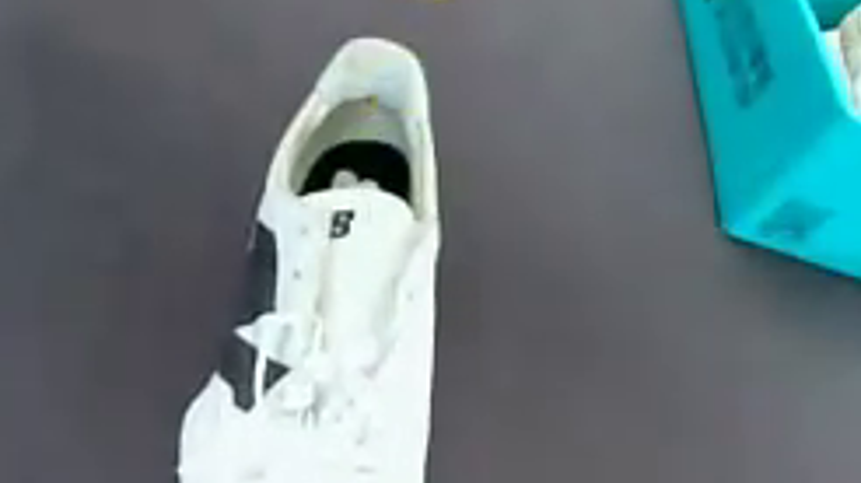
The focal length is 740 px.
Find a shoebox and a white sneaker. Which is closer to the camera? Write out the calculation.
Shoebox: at (827, 190), depth ≈ 45.0 cm
White sneaker: at (306, 435), depth ≈ 27.8 cm
Comparison: 27.8 < 45.0
Answer: white sneaker
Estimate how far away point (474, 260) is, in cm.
42.7
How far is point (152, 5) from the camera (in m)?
0.44
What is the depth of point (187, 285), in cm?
36.4
